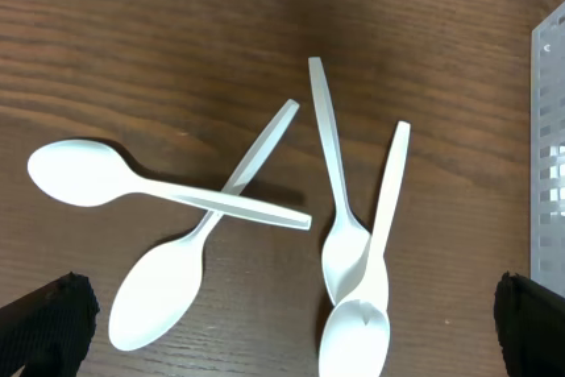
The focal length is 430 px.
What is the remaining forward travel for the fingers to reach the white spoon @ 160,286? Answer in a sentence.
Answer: In the gripper's forward direction, the gap from the tips to the white spoon @ 160,286 measures 10 cm.
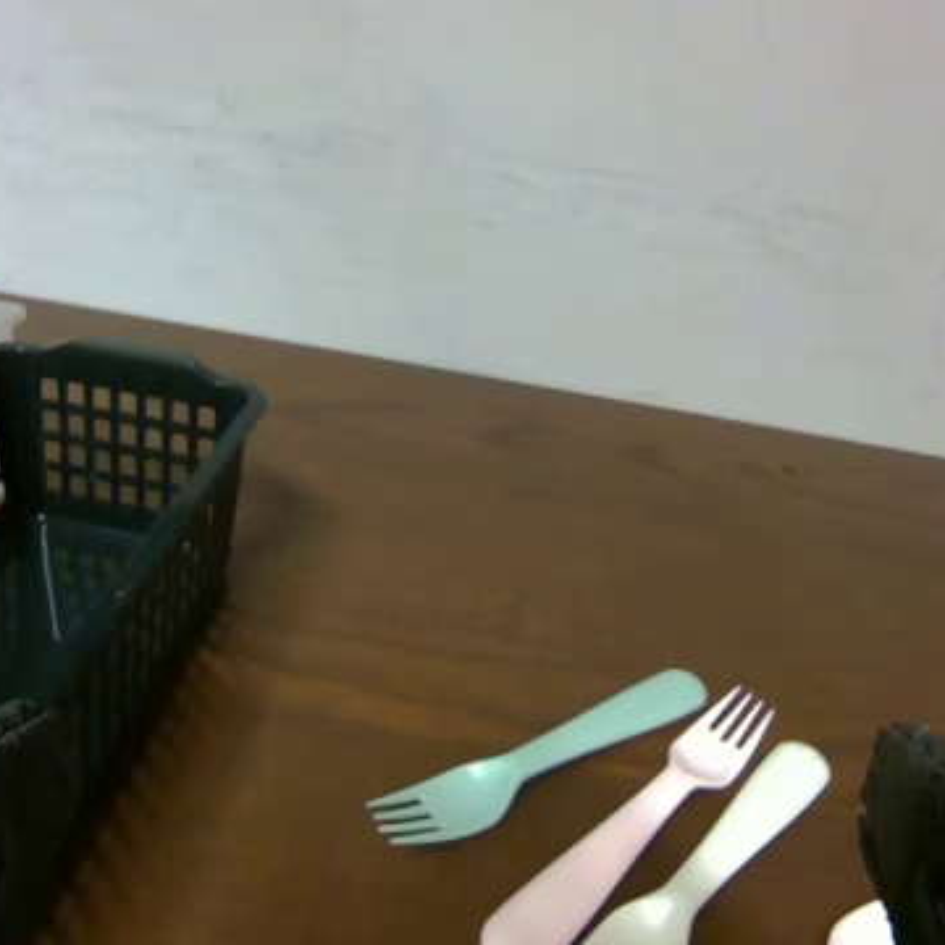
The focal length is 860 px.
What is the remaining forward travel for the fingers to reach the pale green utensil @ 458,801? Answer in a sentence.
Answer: In the gripper's forward direction, the gap from the tips to the pale green utensil @ 458,801 measures 15 cm.
